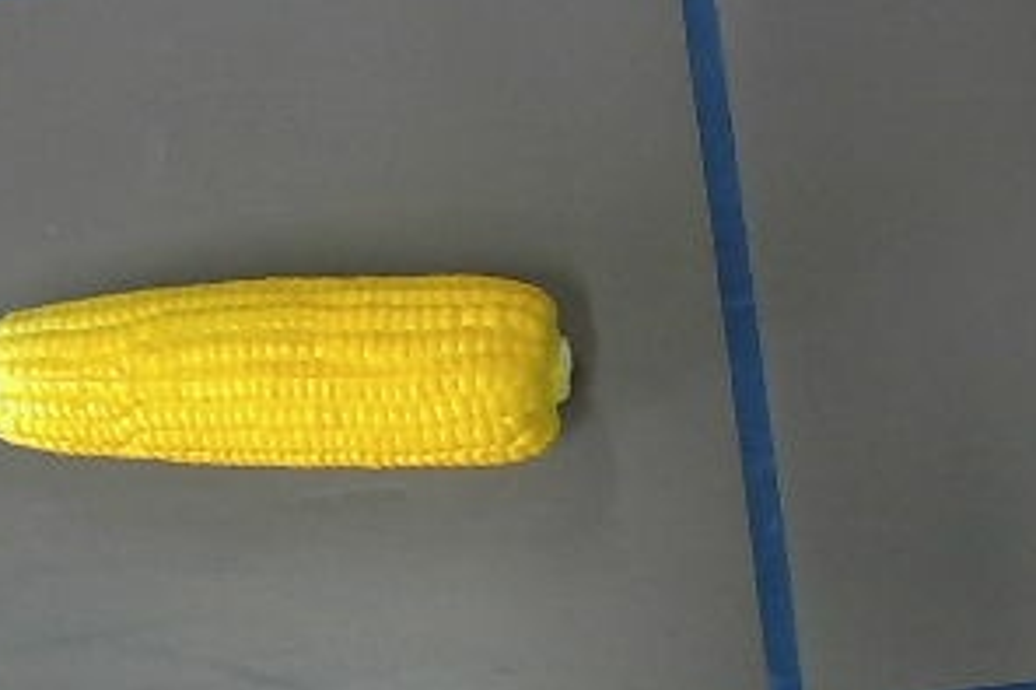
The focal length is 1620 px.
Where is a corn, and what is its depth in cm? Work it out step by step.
Pixel: (432, 369)
Endpoints: (227, 286), (231, 464)
Span in pixels = √((231 - 227)² + (464 - 286)²) = 178 px
Real span ≈ 4.6 cm
Distance = focal length × real span / span in pixels = 1620 × 4.6 / 178 = 41.9 cm
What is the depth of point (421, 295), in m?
0.418
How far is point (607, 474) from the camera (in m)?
0.457
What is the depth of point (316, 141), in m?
0.456
